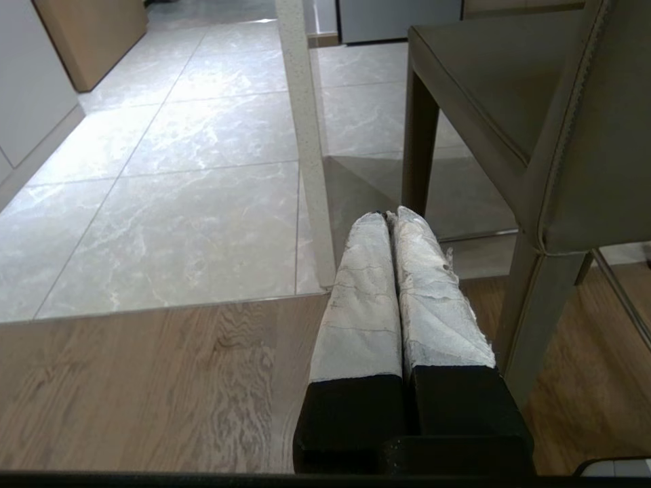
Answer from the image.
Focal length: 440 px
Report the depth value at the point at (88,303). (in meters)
1.057 meters
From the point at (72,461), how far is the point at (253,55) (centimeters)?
201.7 centimeters
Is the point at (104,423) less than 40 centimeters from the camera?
nope
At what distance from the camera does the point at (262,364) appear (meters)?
0.887 meters
